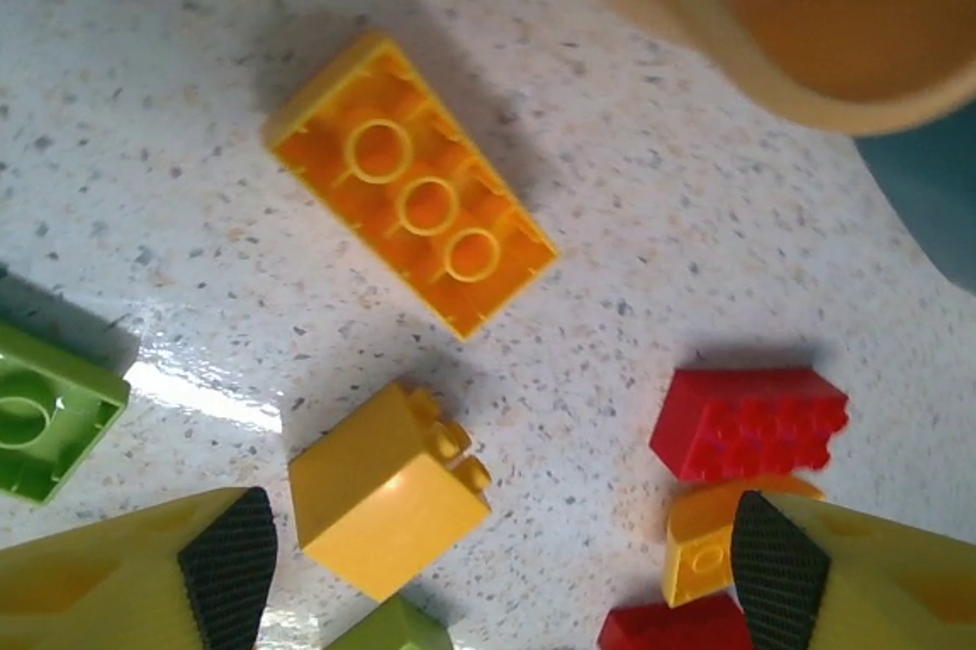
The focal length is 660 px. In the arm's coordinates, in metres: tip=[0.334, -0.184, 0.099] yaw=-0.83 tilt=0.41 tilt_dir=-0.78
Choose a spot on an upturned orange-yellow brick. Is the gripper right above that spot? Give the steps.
Upturned orange-yellow brick: at (411, 206)
Spot straight below the gripper: (367, 276)
Offset right in the image ≈ 0.007 m
Offset up in the image ≈ 0.023 m
Image right, in the arm's axes = (cos(yaw), sin(yaw)) = (cos(-0.83), sin(-0.83)) = (0.675, -0.738)
Image up, in the arm's axes = (-sin(yaw), cos(yaw)) = (0.738, 0.675)
Move = offset right × image right + offset up × image up = 0.007 × (0.675, -0.738) + 0.023 × (0.738, 0.675) = (0.022, 0.010) m
Goal = tip + move = (0.334, -0.184) + (0.022, 0.010) = (0.356, -0.174) m
Distance to move = √(0.022² + 0.010²) = 0.024 m
Lined up (within 0.02 m)? 0.024 ≥ 0.02, so no
